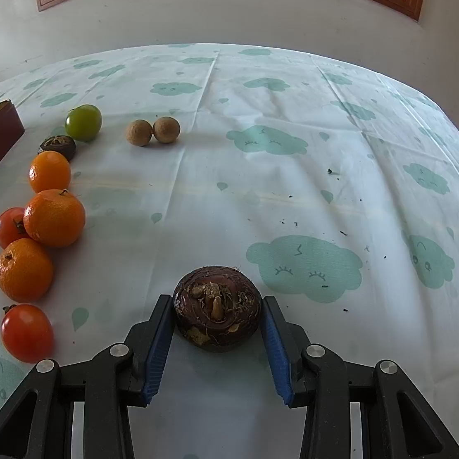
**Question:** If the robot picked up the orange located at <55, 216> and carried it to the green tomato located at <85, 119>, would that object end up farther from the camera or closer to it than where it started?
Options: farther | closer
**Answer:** farther

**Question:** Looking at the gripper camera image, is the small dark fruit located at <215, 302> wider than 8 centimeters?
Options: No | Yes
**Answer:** No

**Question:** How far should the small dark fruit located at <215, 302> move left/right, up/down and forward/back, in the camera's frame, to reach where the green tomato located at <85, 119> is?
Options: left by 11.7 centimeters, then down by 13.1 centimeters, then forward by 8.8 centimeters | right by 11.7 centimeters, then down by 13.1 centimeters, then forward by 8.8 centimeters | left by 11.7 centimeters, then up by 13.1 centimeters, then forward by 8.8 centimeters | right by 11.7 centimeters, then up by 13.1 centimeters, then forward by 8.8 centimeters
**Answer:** left by 11.7 centimeters, then up by 13.1 centimeters, then forward by 8.8 centimeters

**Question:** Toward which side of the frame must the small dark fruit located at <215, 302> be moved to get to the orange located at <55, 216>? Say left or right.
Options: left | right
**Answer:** left

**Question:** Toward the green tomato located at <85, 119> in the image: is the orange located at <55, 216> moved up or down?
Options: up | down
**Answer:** up

